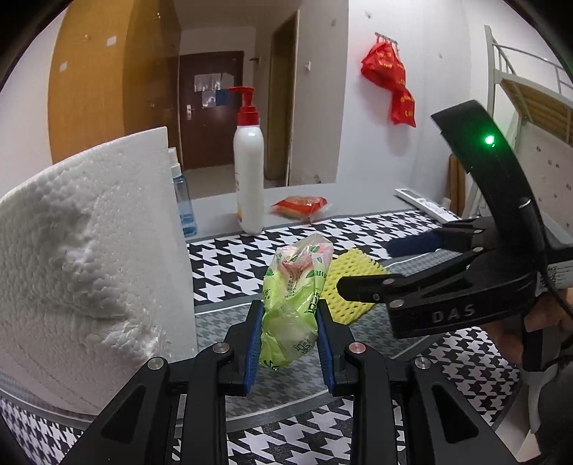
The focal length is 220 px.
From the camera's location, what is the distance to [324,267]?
0.407 ft

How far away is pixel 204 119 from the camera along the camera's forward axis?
290.7cm

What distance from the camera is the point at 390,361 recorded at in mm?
69

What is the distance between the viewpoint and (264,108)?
2.473 m

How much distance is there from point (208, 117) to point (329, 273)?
3.677 m

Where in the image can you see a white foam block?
(82,265)

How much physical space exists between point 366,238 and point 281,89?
2619 millimetres

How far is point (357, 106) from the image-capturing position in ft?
3.621

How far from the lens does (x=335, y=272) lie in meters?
0.226

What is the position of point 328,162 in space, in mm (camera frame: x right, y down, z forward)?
(272, -585, 1408)

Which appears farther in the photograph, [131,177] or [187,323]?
[187,323]

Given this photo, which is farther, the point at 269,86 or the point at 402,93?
the point at 269,86

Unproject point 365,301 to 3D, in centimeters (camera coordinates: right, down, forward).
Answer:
(5.1, 3.5, 13.7)

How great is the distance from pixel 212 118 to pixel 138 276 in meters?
3.747

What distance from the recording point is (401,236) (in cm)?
32.3

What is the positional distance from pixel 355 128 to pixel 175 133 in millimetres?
2801

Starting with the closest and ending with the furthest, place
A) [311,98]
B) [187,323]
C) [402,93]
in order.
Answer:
[187,323] < [402,93] < [311,98]

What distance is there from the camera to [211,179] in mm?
2847
